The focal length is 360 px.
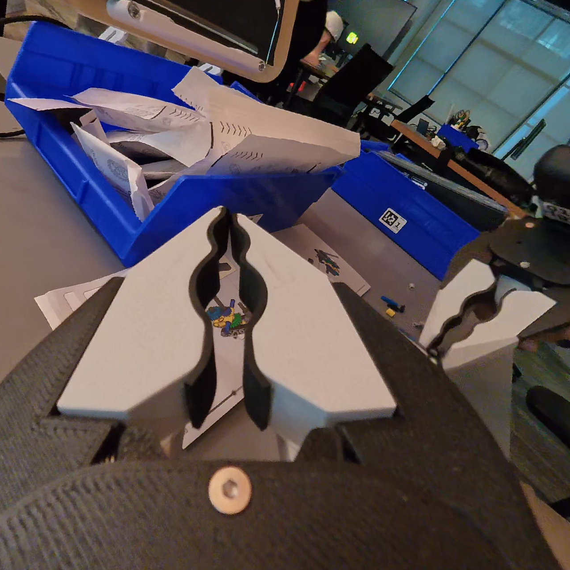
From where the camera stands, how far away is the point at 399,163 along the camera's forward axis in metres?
0.689

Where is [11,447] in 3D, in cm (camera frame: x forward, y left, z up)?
(5.6, 4.5, -2.6)

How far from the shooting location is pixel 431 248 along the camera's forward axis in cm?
65.6

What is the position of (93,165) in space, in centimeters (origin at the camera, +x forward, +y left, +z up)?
(24.7, 14.6, 9.2)

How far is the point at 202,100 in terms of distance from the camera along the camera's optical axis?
263mm

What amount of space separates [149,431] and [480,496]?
5.2 centimetres

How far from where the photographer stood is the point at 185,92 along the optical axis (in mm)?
246

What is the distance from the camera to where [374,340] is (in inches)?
3.29

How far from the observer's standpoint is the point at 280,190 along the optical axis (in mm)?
339

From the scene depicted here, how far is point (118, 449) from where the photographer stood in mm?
60

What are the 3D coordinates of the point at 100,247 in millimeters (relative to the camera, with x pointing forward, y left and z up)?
(270, 149, 31)

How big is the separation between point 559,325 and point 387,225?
0.417m

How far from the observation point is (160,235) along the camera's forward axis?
9.83 inches

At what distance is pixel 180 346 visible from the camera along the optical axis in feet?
0.249
